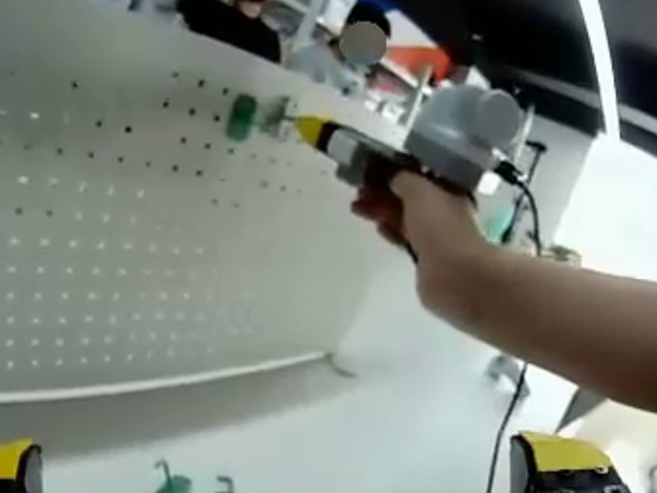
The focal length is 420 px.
> What depth would a depth sensor at the camera report for the point at <97, 48>? Tell me briefly.
I'd estimate 24.4 cm.
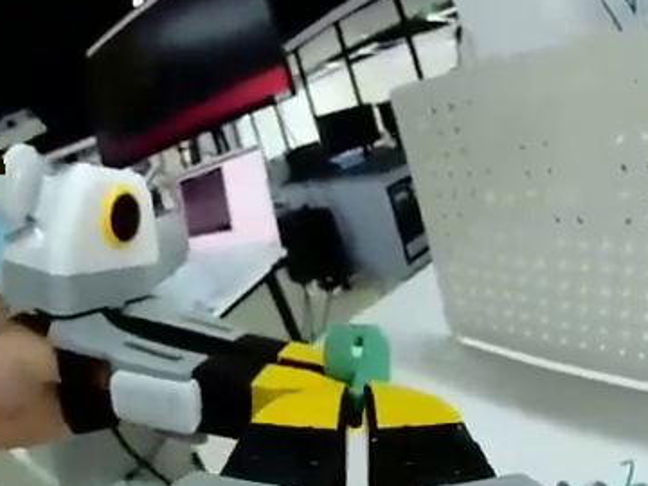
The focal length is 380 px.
> What depth would a depth sensor at the camera report for the point at <564, 71>? Tell me briefly.
I'd estimate 26.1 cm.
